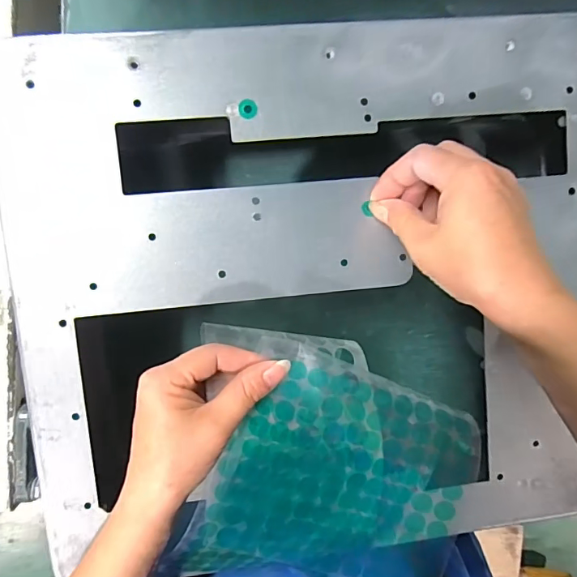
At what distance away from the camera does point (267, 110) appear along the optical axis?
0.952 ft

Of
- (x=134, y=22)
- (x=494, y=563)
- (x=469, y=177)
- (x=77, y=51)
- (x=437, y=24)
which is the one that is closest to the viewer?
(x=469, y=177)

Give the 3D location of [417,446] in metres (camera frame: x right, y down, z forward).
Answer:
(0.073, 0.090, 0.263)

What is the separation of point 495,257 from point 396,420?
104 millimetres

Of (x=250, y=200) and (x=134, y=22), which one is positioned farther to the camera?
(x=134, y=22)

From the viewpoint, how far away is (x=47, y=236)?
268 millimetres

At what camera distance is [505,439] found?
333 millimetres

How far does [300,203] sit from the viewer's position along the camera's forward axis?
297mm

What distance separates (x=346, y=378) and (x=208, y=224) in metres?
0.13

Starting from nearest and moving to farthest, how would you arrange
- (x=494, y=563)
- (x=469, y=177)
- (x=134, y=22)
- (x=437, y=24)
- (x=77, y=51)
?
1. (x=469, y=177)
2. (x=77, y=51)
3. (x=437, y=24)
4. (x=134, y=22)
5. (x=494, y=563)

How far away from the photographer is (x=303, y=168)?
16.95 inches

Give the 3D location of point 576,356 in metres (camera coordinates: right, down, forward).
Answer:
(0.138, 0.033, 0.231)

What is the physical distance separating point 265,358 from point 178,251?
0.09 meters

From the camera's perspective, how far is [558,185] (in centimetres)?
32.8

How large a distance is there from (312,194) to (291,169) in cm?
13.9

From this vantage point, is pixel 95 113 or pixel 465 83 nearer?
pixel 95 113

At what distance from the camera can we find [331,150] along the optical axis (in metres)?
0.43

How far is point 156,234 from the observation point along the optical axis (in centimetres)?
28.1

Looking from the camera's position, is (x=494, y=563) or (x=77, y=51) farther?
(x=494, y=563)

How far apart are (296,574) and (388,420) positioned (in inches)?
6.48

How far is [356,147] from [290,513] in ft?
1.05

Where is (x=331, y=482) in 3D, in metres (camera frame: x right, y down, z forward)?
(0.026, 0.119, 0.278)

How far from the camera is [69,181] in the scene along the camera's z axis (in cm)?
27.0
